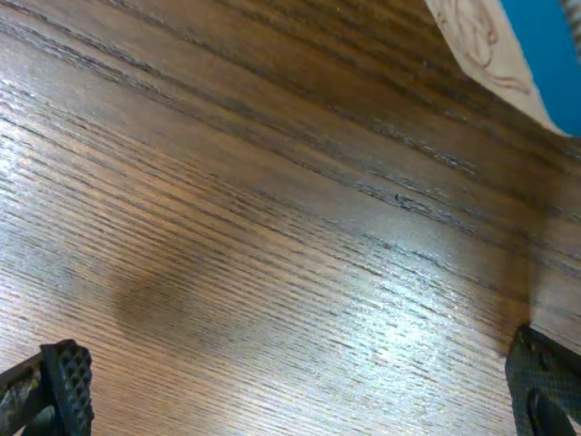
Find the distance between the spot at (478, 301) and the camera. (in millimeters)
91 mm or so.
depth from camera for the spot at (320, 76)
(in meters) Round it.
0.07 m from the camera.
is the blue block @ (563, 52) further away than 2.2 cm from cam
Yes
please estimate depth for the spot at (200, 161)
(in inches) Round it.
About 3 in.
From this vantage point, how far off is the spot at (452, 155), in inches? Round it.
About 3 in from the camera.
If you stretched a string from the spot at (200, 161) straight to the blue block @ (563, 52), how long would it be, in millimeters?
They're about 59 mm apart.
